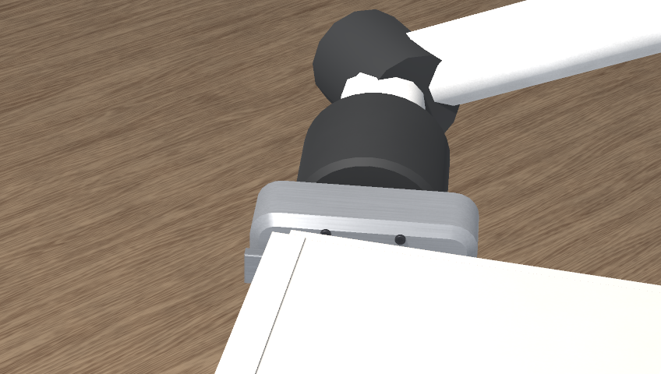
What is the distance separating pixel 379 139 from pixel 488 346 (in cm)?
38.6

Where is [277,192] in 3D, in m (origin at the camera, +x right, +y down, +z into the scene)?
(-0.024, 0.002, 0.813)

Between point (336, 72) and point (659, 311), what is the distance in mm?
481

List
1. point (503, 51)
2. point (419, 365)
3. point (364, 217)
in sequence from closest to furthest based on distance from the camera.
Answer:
1. point (419, 365)
2. point (364, 217)
3. point (503, 51)

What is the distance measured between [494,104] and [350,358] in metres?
2.672

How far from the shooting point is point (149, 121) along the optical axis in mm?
2929

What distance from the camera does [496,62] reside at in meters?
0.910

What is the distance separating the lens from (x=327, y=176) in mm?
822

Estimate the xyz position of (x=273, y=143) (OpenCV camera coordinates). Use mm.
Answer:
(-93, -71, 2891)

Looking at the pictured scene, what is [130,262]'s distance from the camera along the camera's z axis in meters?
2.527

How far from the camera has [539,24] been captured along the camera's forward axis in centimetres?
90.4

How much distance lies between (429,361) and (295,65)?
8.991 ft

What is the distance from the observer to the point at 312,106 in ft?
9.929

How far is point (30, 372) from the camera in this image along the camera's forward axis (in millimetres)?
2267

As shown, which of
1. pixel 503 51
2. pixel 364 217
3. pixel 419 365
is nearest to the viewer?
pixel 419 365

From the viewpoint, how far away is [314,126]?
869 mm

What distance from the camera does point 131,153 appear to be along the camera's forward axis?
2821mm

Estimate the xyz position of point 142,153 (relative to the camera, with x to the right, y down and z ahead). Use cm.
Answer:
(-30.4, -5.5, 282.6)

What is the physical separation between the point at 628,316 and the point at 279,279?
0.308ft

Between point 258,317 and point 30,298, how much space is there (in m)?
2.013

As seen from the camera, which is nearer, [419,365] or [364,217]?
[419,365]

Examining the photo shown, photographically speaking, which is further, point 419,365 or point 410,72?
point 410,72
